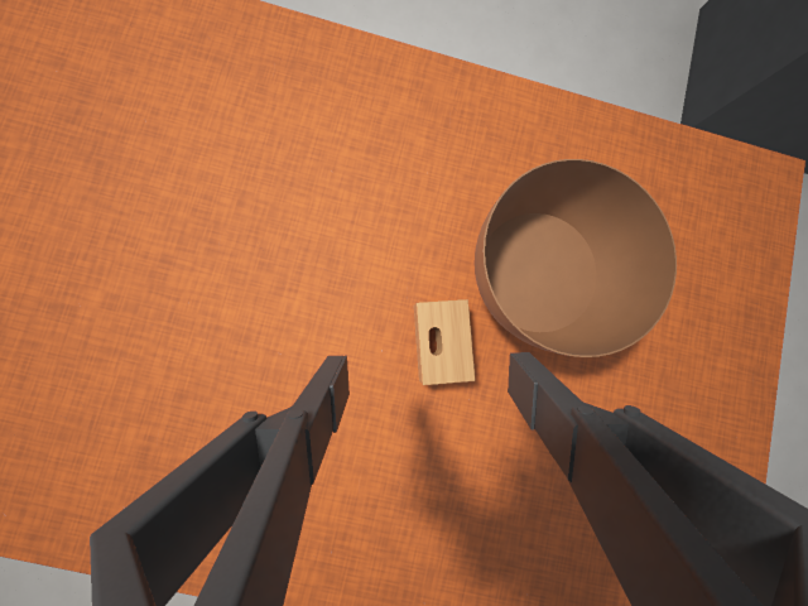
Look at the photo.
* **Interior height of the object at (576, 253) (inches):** 2.7
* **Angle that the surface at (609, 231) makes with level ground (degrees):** 70
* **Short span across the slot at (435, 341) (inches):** 0.4
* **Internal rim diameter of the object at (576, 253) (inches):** 6.0
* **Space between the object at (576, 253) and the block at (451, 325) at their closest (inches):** 0.4
